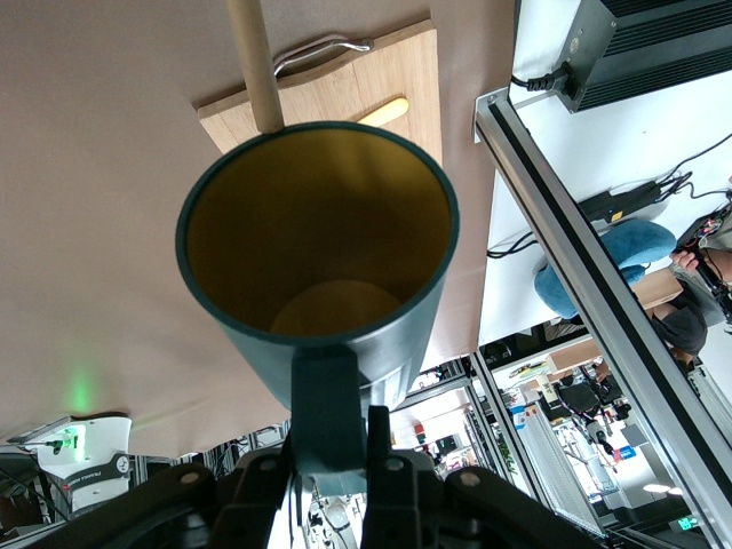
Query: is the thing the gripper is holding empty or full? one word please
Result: empty
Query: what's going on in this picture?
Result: a robot gripper is holding a dark teal mug by its handle over a brown table with a wooden board on it, with a busy lab or workshop around it.
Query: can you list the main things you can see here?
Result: a mug, a black gripper, a wooden board, a wooden stick, a metal frame rail, a white and black device with a green light, some cables and a person's arm.
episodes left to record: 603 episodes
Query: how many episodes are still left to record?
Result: 603 episodes
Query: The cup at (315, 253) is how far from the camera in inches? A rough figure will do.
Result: 7
